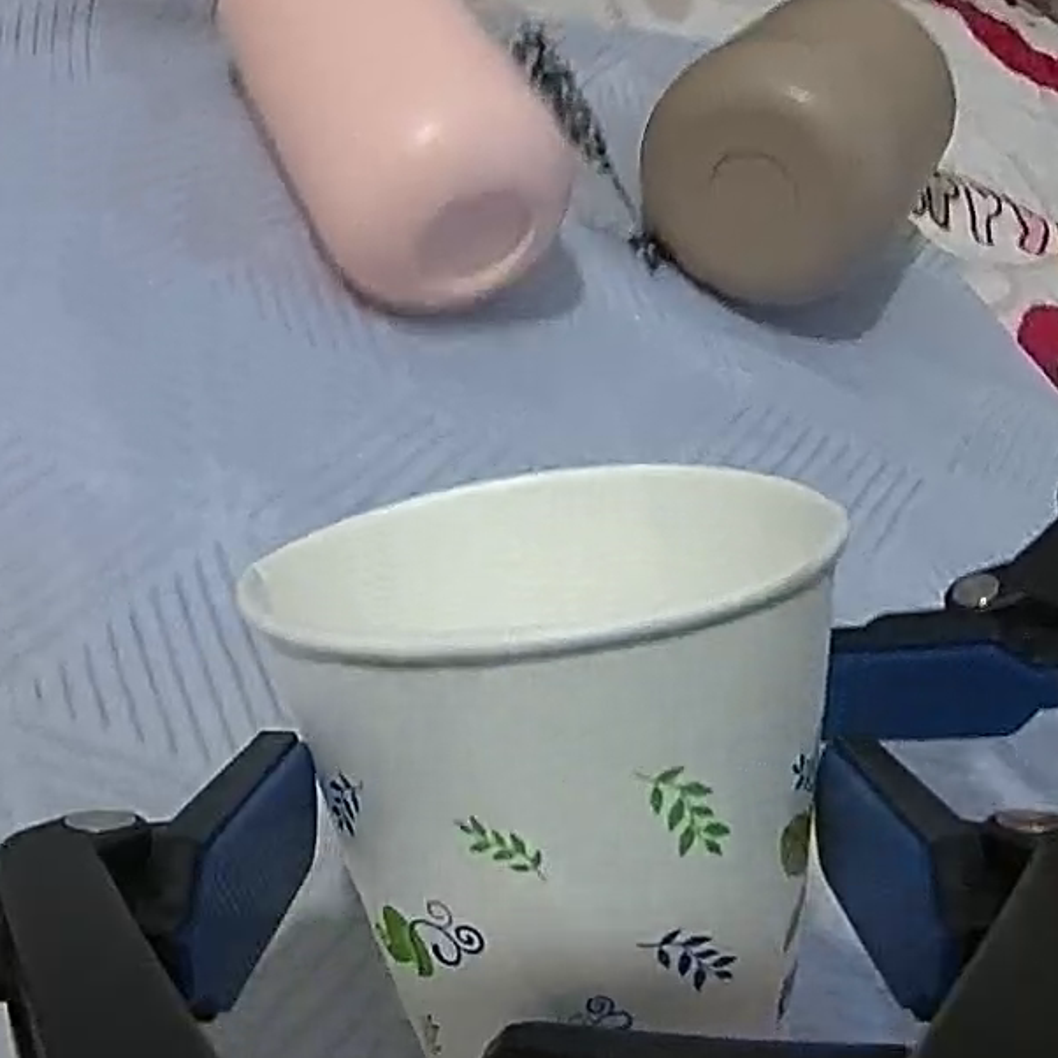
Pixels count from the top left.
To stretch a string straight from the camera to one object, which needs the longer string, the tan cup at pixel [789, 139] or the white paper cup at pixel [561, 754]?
the tan cup
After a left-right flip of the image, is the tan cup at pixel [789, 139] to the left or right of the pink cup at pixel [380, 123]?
left
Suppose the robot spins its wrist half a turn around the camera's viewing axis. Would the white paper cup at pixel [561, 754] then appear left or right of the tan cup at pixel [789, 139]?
right
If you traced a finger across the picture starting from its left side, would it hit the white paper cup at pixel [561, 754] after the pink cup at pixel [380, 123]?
yes
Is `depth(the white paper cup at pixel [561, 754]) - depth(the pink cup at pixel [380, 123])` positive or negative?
negative
